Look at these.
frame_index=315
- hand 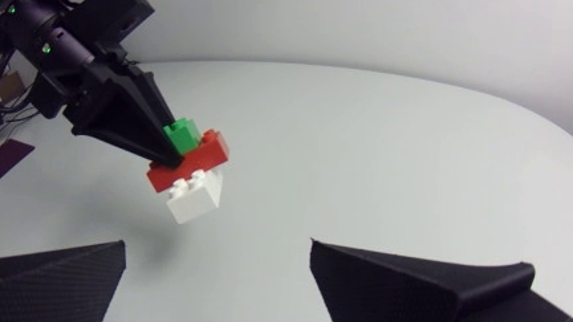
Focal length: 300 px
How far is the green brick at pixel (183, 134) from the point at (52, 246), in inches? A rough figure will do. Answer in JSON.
{"value_in": 12}
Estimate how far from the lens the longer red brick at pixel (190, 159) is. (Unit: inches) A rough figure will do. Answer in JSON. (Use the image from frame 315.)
{"value_in": 8}
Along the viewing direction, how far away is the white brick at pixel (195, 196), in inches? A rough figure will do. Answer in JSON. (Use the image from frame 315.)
{"value_in": 8}
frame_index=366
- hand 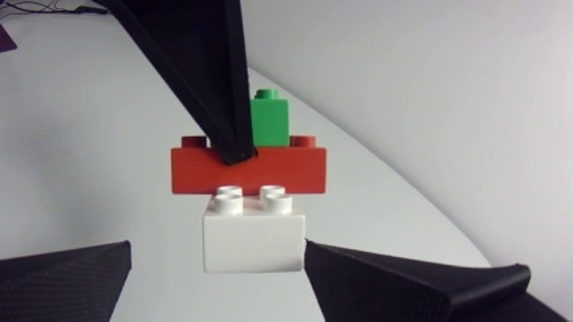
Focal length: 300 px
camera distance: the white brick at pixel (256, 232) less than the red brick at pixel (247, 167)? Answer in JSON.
{"value": true}
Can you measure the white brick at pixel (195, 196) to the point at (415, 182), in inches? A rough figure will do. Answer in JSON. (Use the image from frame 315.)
{"value_in": 12}
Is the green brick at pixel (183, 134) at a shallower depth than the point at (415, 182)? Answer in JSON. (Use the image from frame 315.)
{"value": true}
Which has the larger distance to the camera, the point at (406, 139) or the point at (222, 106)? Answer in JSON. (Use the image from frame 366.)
{"value": "point at (406, 139)"}
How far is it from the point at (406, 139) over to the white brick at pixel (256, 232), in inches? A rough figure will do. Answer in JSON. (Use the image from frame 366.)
{"value_in": 25}
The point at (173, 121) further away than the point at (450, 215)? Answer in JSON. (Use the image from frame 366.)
{"value": false}
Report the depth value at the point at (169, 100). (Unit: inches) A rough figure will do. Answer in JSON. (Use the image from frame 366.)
{"value_in": 20}
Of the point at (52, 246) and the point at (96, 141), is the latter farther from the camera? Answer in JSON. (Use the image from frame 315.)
{"value": true}
